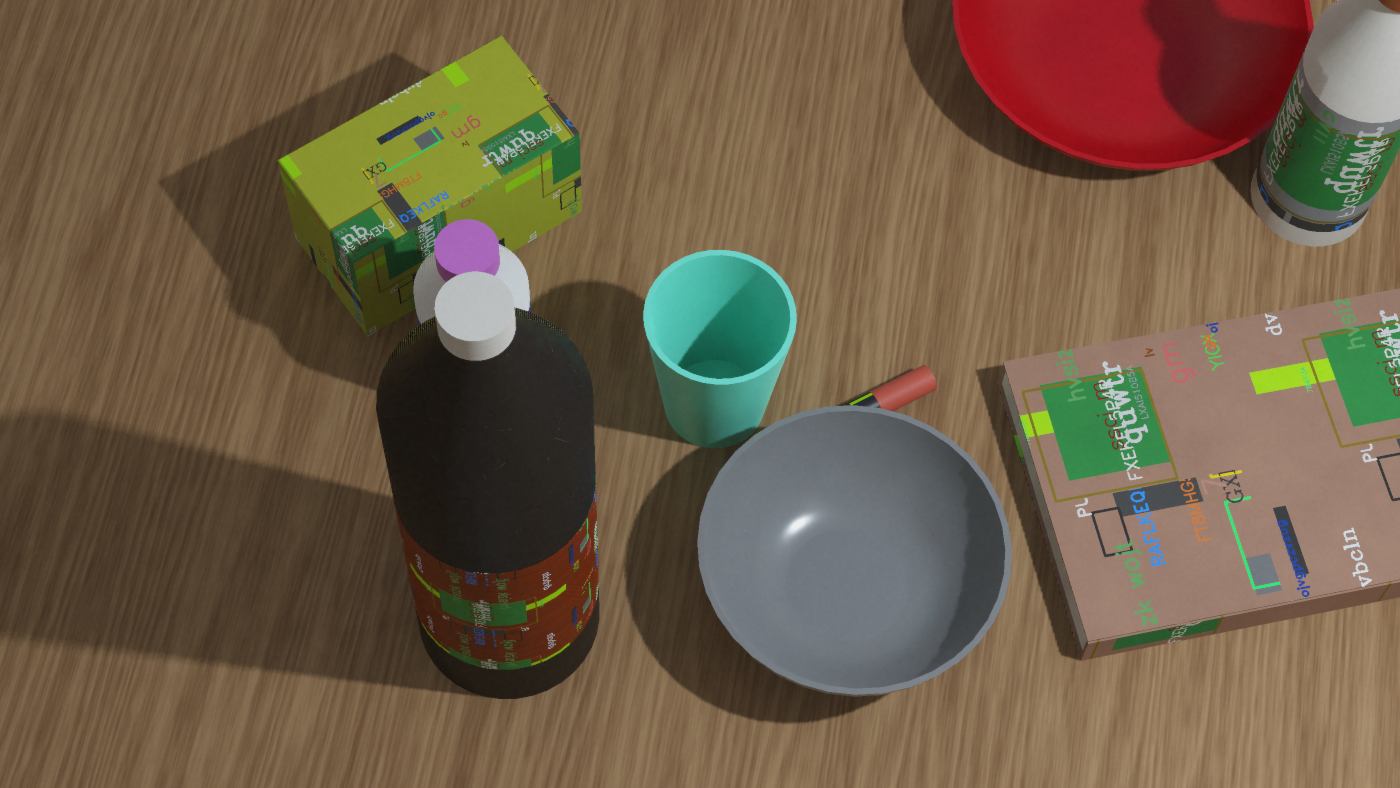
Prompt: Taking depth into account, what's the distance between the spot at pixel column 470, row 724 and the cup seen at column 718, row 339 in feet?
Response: 0.8

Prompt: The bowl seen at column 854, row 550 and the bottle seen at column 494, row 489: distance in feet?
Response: 1.0

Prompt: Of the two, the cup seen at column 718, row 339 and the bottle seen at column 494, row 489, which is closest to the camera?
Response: bottle

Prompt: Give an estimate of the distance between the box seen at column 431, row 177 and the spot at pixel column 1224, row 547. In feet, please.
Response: 1.4

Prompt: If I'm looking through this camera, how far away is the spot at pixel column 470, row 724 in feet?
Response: 4.0

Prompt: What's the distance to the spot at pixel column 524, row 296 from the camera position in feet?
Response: 4.0

